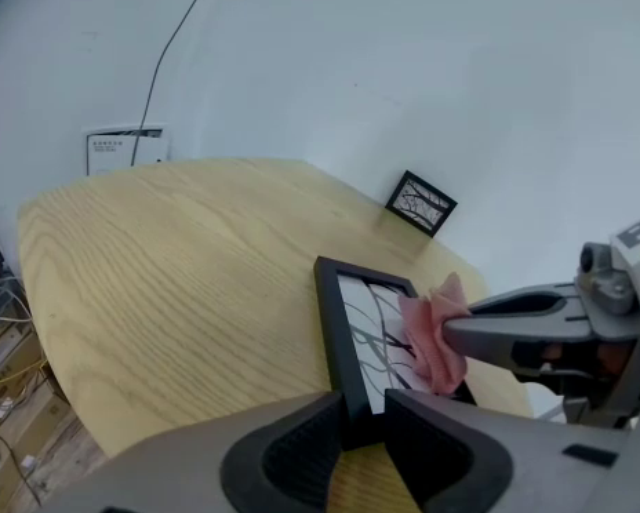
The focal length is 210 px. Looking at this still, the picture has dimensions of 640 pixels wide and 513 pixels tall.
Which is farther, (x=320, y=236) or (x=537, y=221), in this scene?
(x=537, y=221)

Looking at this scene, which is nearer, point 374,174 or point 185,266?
point 185,266

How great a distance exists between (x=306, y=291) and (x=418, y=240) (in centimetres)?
34.3

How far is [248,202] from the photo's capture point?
0.268 meters

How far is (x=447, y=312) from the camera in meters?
0.141

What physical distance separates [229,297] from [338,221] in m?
0.220

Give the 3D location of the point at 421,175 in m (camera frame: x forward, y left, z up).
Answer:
(0.471, -0.244, 0.209)

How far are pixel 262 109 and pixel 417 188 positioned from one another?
1.739ft

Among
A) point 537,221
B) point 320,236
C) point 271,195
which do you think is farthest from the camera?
point 537,221

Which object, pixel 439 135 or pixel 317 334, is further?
pixel 439 135

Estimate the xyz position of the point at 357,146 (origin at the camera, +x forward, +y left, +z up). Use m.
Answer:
(0.522, -0.092, 0.292)

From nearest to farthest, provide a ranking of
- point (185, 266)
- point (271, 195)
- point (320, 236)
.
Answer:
point (185, 266) < point (320, 236) < point (271, 195)

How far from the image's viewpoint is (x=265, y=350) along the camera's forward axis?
4.64 inches

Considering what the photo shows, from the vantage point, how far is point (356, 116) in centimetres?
49.6

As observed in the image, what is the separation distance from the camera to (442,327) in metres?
0.138

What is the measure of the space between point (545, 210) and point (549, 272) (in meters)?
0.178

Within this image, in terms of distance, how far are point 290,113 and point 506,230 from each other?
2.226 feet

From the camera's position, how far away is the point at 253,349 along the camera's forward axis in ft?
0.380

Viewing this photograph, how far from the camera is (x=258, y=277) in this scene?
0.167 meters

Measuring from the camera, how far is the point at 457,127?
39.3 centimetres

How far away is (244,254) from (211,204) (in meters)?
0.094

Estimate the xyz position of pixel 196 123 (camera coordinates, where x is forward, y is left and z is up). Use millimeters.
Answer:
(738, 501, 533)

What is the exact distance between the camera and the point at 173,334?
10.5cm
